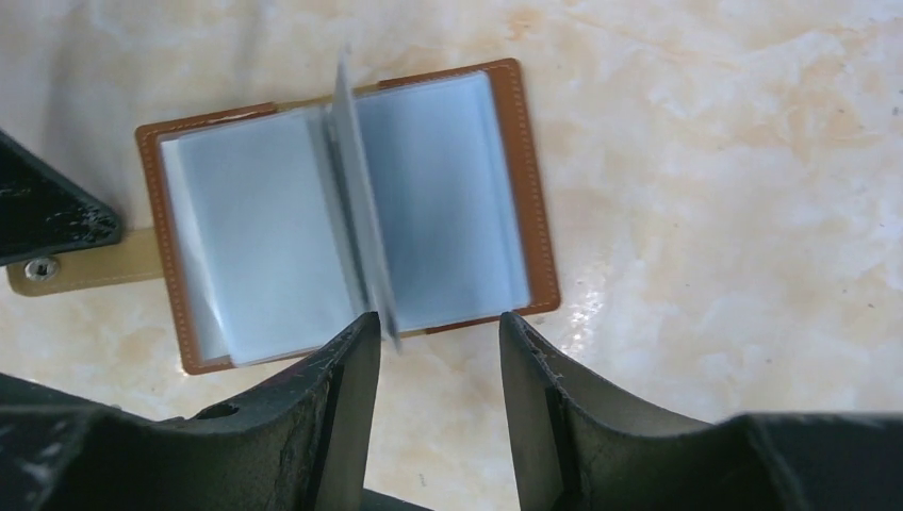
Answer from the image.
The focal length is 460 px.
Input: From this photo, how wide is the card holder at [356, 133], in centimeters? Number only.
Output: 8.0
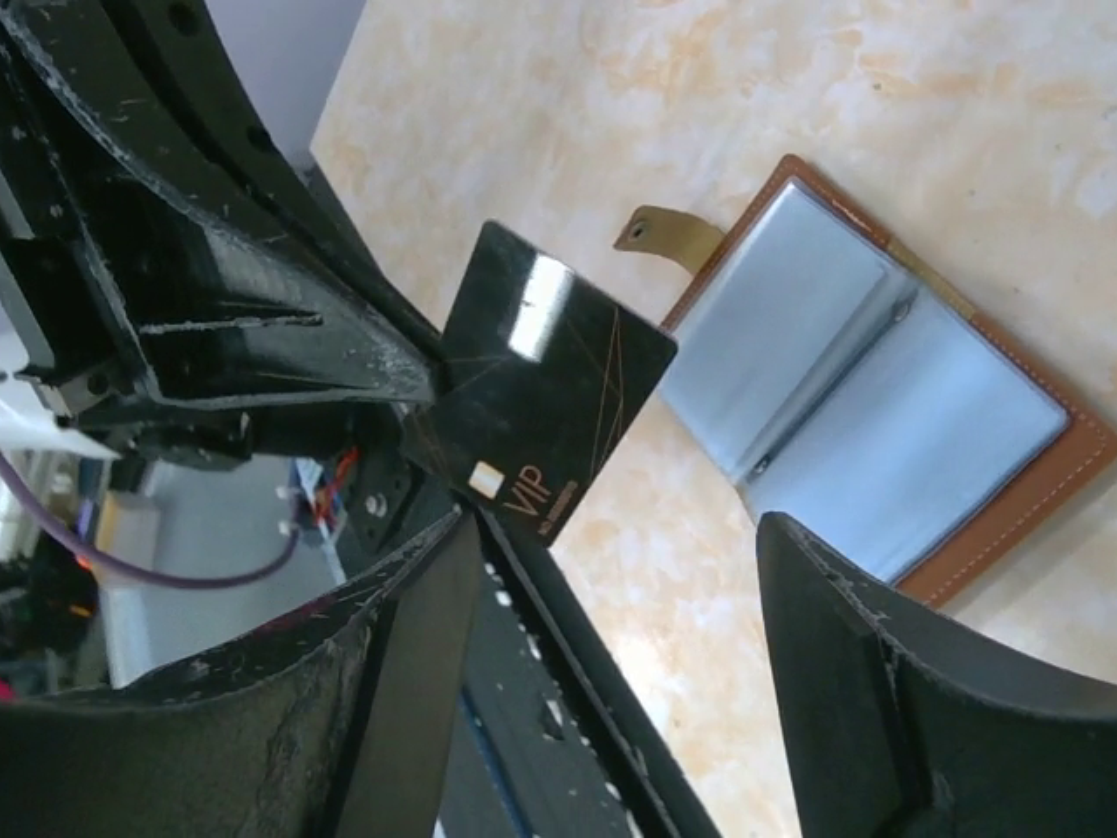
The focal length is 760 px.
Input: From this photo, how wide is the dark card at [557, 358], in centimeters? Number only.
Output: 5.1
